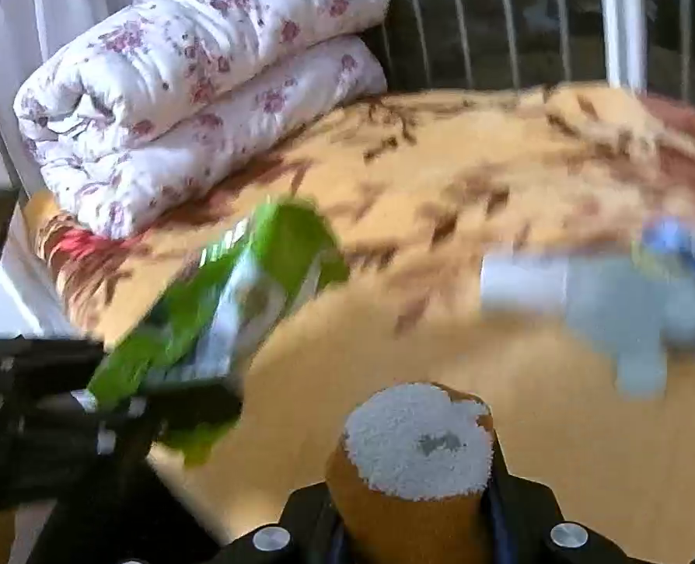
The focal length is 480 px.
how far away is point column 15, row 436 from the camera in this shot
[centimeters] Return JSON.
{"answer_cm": 12.8}
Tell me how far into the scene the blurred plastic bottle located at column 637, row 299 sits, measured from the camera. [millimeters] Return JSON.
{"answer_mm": 239}
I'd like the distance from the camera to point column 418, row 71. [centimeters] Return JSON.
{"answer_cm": 98.5}
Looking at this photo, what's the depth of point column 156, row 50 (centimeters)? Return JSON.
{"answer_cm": 54.4}
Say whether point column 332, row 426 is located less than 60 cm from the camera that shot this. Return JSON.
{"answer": true}
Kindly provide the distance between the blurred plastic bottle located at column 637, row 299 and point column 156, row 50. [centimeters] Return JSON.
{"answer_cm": 61.0}
